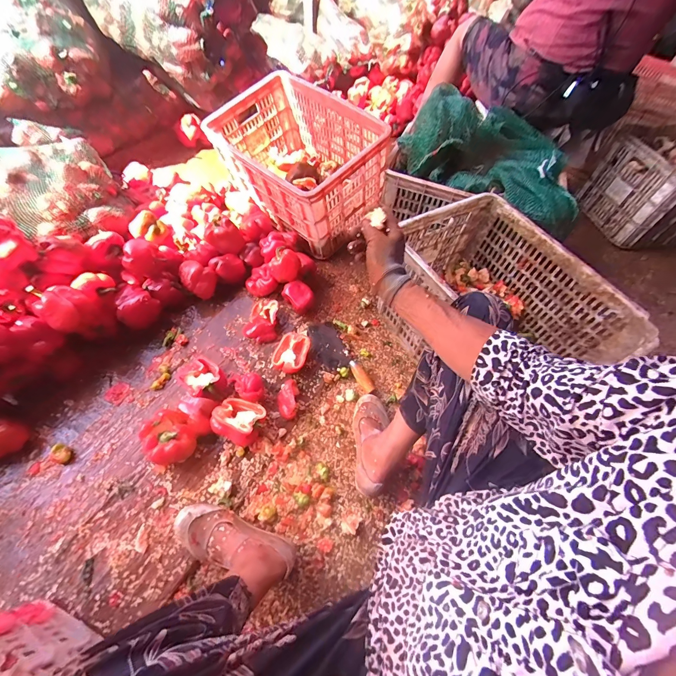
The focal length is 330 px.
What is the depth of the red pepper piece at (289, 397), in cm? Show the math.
Opposite edges: (291, 378), (287, 420)
Actual span ≈ 10.4 cm
Span in pixels = √((291 - 287)² + (420 - 378)²) = 42 px
Distance from the camera = focal length · actual span / span in pixels = 330 · 10.4 / 42 = 81.7 cm
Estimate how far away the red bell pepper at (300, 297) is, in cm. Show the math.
Opposite edges: (285, 284), (308, 310)
Actual span ≈ 10.4 cm
Span in pixels = √((308 - 285)² + (310 - 284)²) = 35 px
Distance from the camera = focal length · actual span / span in pixels = 330 · 10.4 / 35 = 98.1 cm
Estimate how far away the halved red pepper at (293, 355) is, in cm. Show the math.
Opposite edges: (301, 333), (283, 372)
Actual span ≈ 11.6 cm
Span in pixels = √((301 - 283)² + (372 - 333)²) = 43 px
Distance from the camera = focal length · actual span / span in pixels = 330 · 11.6 / 43 = 89.0 cm
